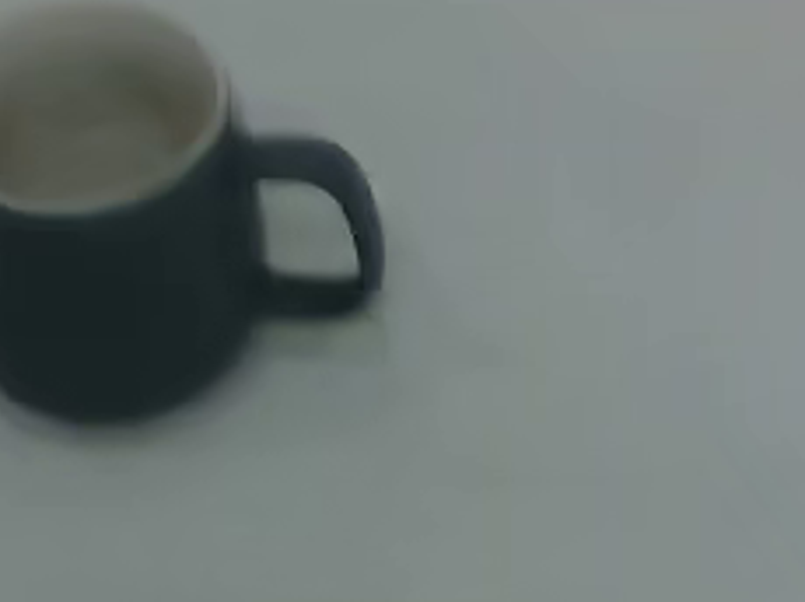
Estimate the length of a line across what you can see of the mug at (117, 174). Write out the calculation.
Physical size ≈ 10.8 cm
Edges: (32, 11), (222, 374)
Apparent size = √((222 − 32)² + (374 − 11)²) = 410 px
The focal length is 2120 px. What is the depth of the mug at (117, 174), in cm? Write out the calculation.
Distance = focal length × physical size ÷ apparent size = 2120 × 10.8 ÷ 410 = 55.8 cm
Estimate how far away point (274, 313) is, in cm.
60.1
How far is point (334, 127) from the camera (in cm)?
64.6
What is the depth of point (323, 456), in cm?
58.0
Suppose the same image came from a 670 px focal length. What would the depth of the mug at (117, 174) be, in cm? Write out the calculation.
Distance = focal length × physical size ÷ apparent size = 670 × 10.8 ÷ 410 = 17.6 cm
